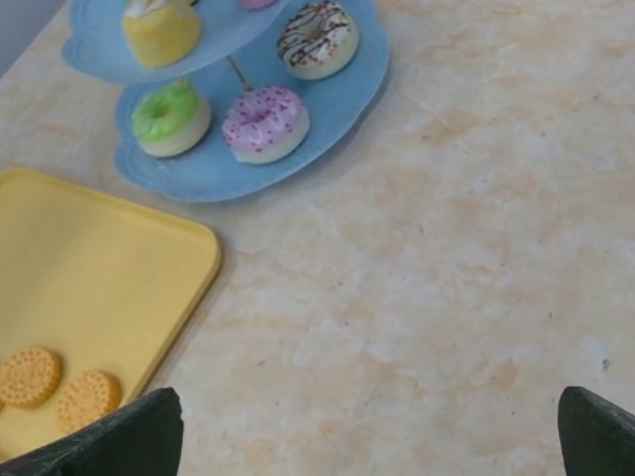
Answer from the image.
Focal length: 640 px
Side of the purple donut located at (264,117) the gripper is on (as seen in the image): right
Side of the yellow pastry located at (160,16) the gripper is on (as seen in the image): right
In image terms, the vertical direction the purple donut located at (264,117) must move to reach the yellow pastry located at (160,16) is up.
